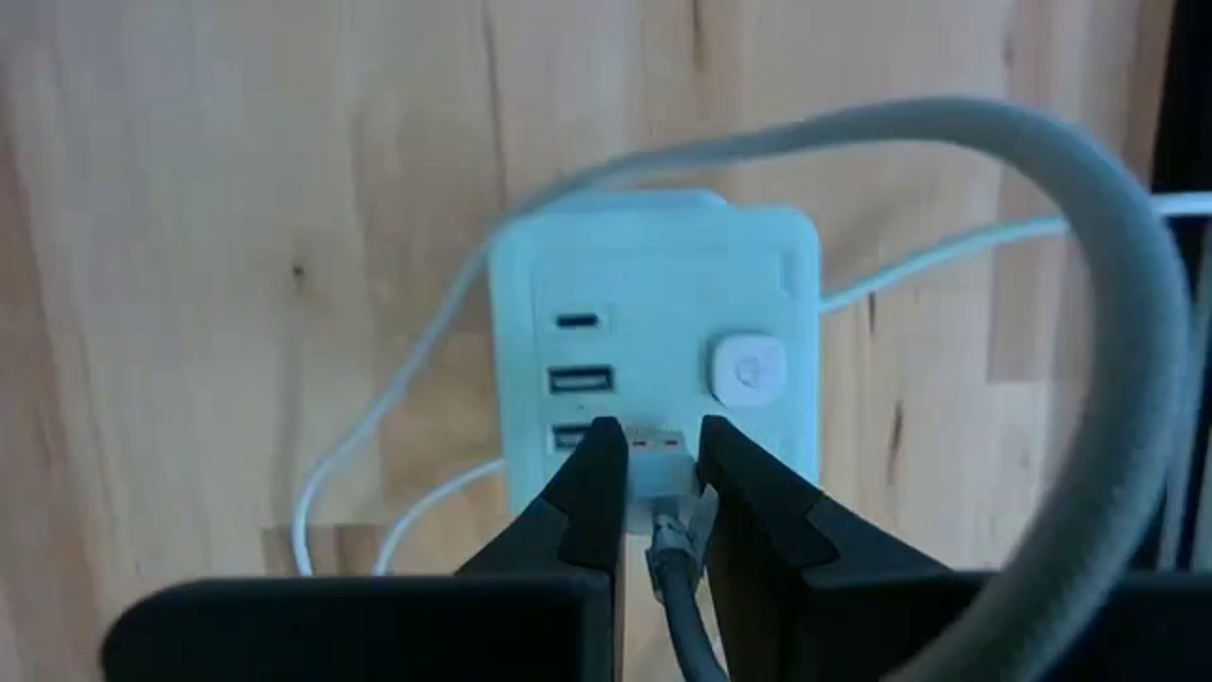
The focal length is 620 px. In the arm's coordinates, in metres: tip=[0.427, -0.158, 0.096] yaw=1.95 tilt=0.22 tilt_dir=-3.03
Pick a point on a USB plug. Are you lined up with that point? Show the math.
USB plug: at (659, 449)
Where the gripper would land: (665, 446)
Error right in the picture ≈ -0.003 m
Error up in the picture ≈ 0.001 m
Picture right, in the arm's axes = (cos(yaw), sin(yaw)) = (cos(1.95), sin(1.95)) = (-0.370, 0.929)
Picture up, in the arm's axes = (-sin(yaw), cos(yaw)) = (-0.929, -0.370)
Move = error right × picture right + error up × picture up = -0.003 × (-0.370, 0.929) + 0.001 × (-0.929, -0.370) = (0.000, -0.003) m
Target = tip + move = (0.427, -0.158) + (0.000, -0.003) = (0.427, -0.161) m
Distance to move = √(0.000² + (-0.003)²) = 0.003 m
Lined up (within 0.02 m)? 0.003 < 0.02, so yes
